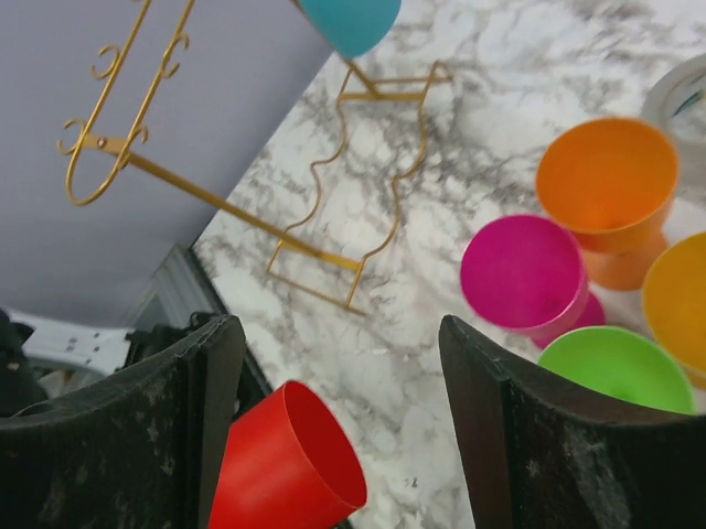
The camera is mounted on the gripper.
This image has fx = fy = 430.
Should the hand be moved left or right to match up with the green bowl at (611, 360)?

Right

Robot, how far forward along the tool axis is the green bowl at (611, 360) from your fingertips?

4.6 cm

